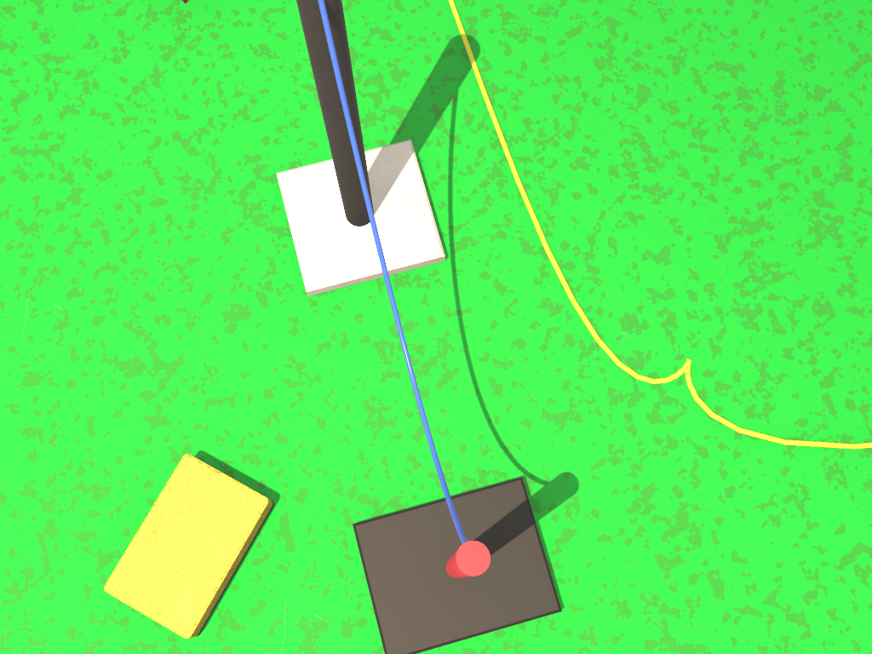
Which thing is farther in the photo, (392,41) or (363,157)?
(392,41)

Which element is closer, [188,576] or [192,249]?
[188,576]

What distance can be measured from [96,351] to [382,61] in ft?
1.07

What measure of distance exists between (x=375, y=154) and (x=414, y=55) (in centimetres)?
10.2

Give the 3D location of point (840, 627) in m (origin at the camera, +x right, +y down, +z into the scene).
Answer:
(0.288, 0.214, 0.691)

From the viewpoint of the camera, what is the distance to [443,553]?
2.257 feet

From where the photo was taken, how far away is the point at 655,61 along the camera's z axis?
0.81 m

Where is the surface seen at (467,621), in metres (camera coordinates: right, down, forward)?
(0.022, 0.205, 0.676)

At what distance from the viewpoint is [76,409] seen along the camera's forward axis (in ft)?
2.39

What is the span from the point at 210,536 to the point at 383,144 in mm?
333

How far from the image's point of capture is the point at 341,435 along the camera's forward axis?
724 millimetres

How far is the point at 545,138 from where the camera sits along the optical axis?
78.6 cm

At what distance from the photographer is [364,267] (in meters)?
0.74

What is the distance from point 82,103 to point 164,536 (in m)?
0.36

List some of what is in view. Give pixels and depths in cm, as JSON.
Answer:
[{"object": "sponge", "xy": [189, 547], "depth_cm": 67.3}]

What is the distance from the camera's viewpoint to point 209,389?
732 mm

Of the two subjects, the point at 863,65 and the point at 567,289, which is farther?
the point at 863,65

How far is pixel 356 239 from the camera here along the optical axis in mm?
747
